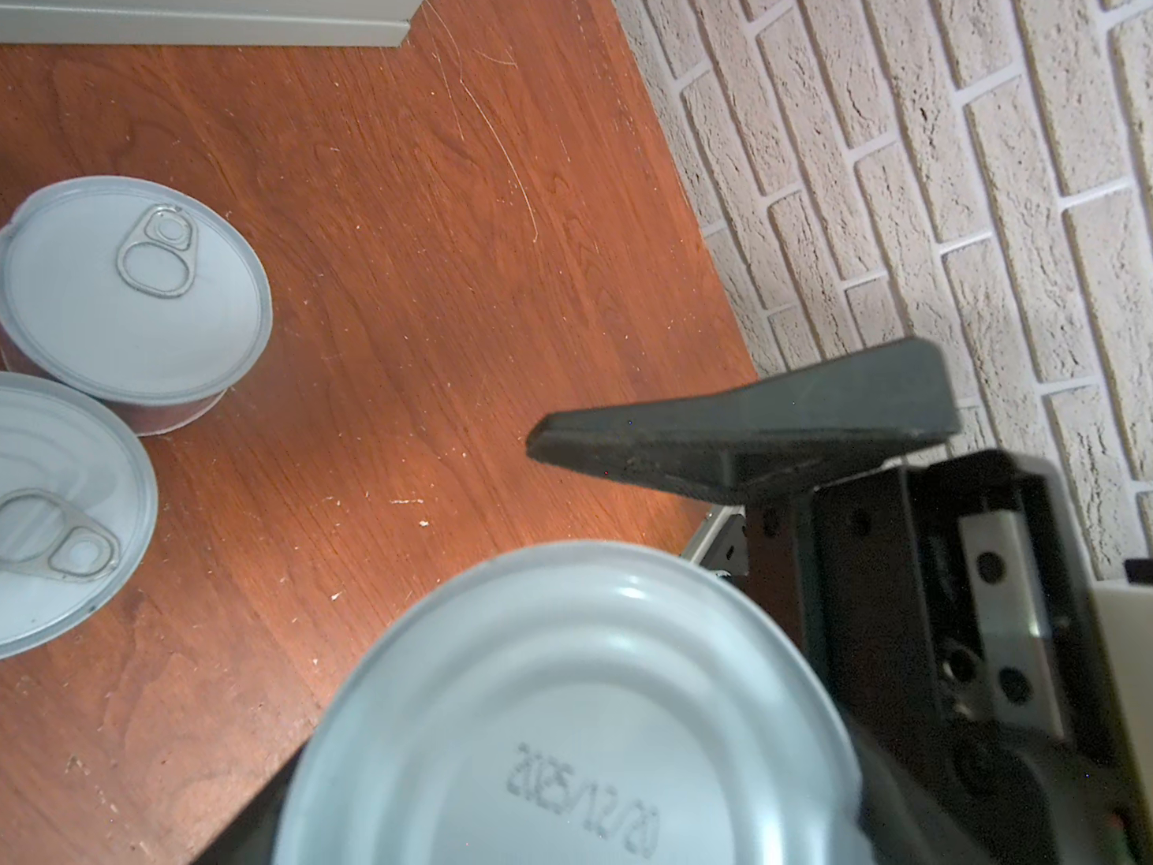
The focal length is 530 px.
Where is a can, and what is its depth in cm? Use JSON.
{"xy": [128, 281], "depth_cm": 17.9}
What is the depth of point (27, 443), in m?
0.156
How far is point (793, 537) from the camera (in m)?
0.135
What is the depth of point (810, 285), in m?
0.605
